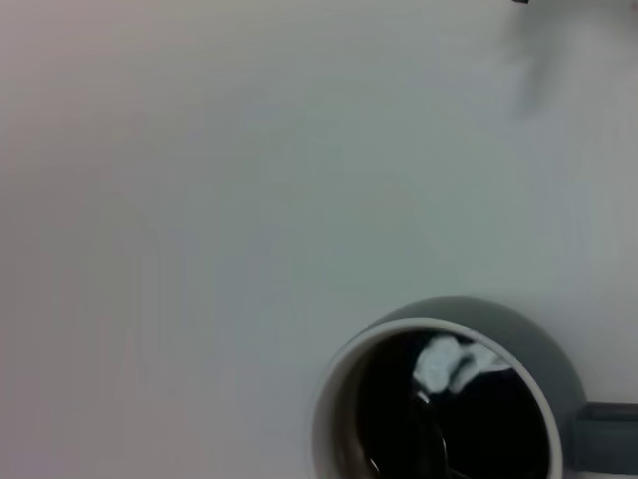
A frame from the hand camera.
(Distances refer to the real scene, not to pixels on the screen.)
Can you measure point (221, 413) to point (210, 268)? A rough figure will do.
That's roughly 7 centimetres.
I'm checking: point (416, 194) further than 60 centimetres from the camera? Answer yes or no.
no
Which lies at the greater depth: point (84, 37) or point (519, 10)?
Point (84, 37), by depth.
